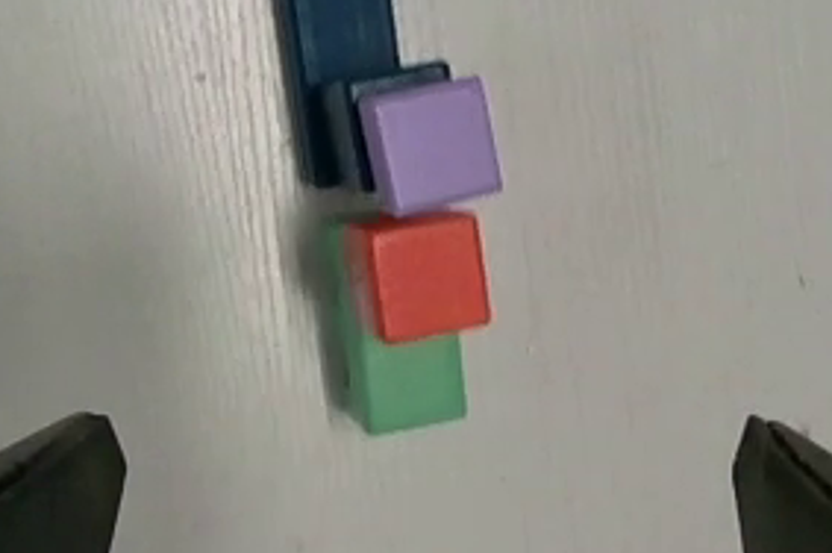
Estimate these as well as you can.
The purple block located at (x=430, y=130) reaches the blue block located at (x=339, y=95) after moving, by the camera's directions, 2.4 cm to the left, 1.1 cm up and 1.3 cm forward.
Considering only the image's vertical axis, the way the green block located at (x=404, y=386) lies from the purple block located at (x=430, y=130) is down.
